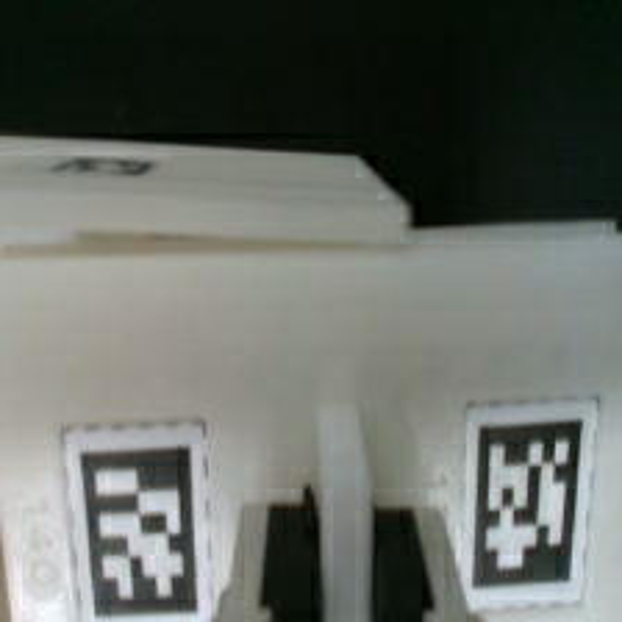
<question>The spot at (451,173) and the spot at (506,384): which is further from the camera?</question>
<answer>the spot at (451,173)</answer>
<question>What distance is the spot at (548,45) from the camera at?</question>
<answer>I'd estimate 0.130 meters.</answer>
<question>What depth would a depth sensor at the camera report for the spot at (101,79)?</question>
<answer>Looks like 0.125 meters.</answer>
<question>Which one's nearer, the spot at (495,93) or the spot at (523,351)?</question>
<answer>The spot at (523,351) is closer to the camera.</answer>
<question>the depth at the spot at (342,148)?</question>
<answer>About 0.131 meters from the camera.</answer>
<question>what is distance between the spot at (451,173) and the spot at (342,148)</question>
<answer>That's roughly 0.034 meters.</answer>
